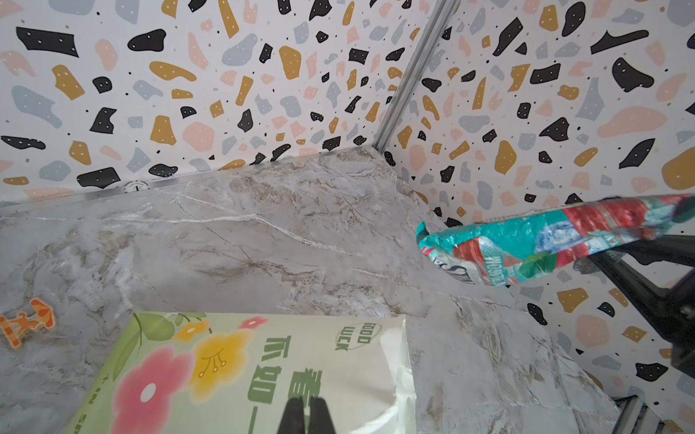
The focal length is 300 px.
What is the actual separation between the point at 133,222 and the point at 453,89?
0.69 meters

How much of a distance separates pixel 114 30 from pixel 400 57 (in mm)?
557

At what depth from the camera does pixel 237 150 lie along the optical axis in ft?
1.99

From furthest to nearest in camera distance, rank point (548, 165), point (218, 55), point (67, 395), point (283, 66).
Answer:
point (548, 165)
point (283, 66)
point (218, 55)
point (67, 395)

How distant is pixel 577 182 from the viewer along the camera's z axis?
2.004 feet

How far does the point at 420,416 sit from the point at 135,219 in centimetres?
50.9

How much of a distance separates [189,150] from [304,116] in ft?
0.82

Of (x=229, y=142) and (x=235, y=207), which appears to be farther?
(x=229, y=142)

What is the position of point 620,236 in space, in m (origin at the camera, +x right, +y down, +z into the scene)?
(0.187, 0.015, 0.234)

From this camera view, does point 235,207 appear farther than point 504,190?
No

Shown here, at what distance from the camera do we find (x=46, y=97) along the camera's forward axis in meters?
0.36

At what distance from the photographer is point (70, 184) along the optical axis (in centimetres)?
43.6

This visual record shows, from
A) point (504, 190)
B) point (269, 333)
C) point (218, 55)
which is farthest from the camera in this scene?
point (504, 190)

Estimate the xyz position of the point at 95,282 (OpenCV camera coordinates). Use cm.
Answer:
(-33.8, 8.1, 35.6)

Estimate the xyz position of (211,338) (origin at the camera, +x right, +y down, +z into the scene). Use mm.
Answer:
(-92, 77, 185)

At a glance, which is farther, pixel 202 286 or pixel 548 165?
pixel 548 165

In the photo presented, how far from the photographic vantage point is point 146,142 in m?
0.48

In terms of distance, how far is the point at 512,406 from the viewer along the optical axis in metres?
0.48

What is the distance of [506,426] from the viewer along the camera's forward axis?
0.45m

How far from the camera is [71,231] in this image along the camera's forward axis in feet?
1.27

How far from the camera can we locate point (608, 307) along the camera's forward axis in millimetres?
607

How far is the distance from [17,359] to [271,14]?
1.781ft

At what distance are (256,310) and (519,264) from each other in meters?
0.34
